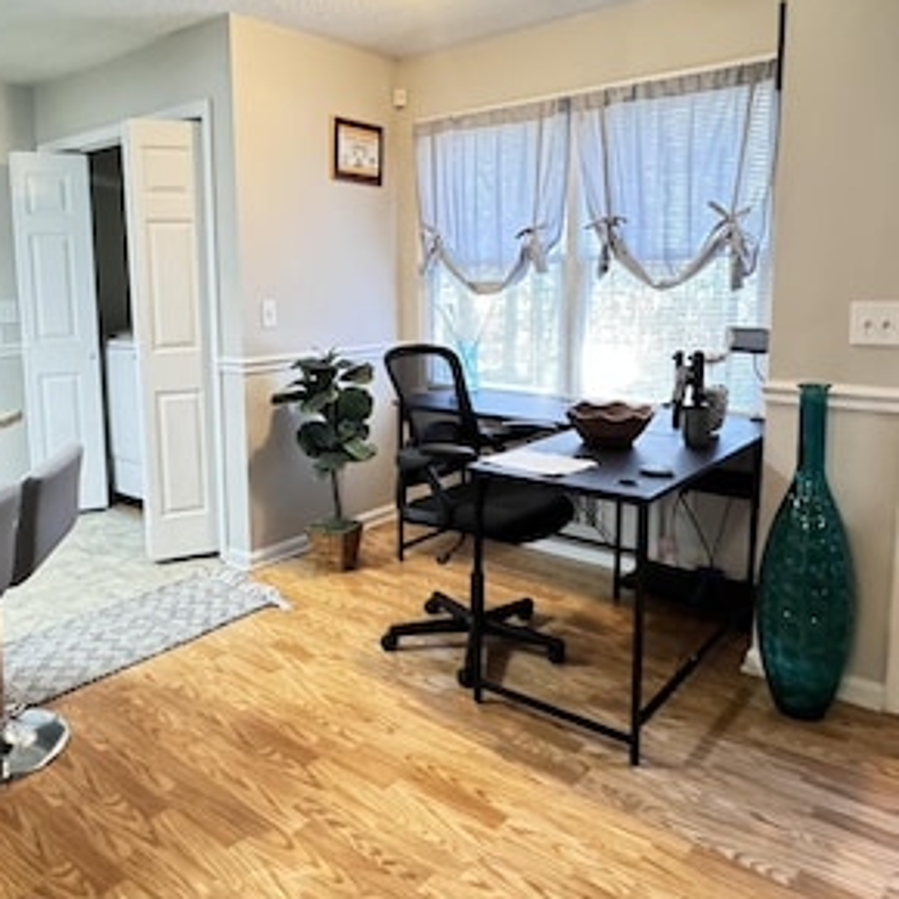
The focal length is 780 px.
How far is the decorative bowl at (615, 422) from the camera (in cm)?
252.3
